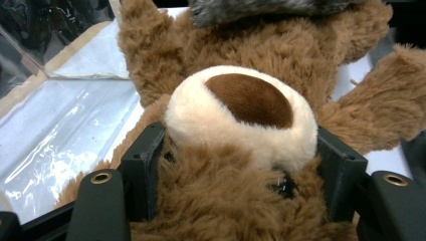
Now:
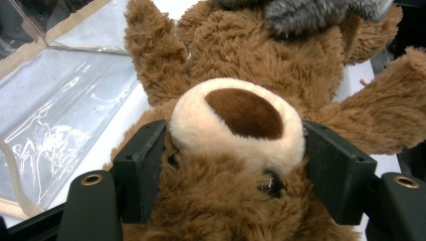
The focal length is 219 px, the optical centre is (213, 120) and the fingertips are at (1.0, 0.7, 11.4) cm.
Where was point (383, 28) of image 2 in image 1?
[374, 28]
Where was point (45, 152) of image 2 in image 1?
[47, 186]
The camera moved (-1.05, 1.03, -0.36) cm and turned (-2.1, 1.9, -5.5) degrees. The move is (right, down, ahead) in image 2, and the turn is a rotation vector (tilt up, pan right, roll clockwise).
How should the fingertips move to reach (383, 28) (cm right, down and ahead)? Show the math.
Same point in image 1: (374, 28)
Lens distortion: small, but the parallax is too slight for a reliable depth
Estimated depth ~ 19.2 cm
Right of the camera ~ 15.1 cm
Down from the camera ~ -8.2 cm
From the fingertips = (right, down, depth) - fingertips = (15.1, -8.2, 19.2) - (1.0, 0.7, 11.4) = (14.1, -8.9, 7.8) cm
Between the fingers? no
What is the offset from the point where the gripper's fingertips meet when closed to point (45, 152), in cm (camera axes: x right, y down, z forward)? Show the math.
Same point in image 1: (47, 186)
Lens distortion: small
Corrected for the turn = (47, 186) rotated by (2.1, -1.9, 5.5) degrees = (32, 162)
Parallax in x = 32 - 45 = -13 px
Pixels from centre = 32 - 213 = -181 px
Depth = (focal length * move right - pixels from centre * move ahead) / parallax = (219 * (-1.05) - (-181) * (-0.36)) / (-13) = (-229.95 - 65.16) / (-13) = -295.11 / (-13) = 22.7 cm
Right of the camera ~ -17.6 cm
Down from the camera ~ 3.3 cm
From the fingertips = (right, down, depth) - fingertips = (-17.6, 3.3, 22.7) - (1.0, 0.7, 11.4) = (-18.6, 2.6, 11.3) cm
Between the fingers? no
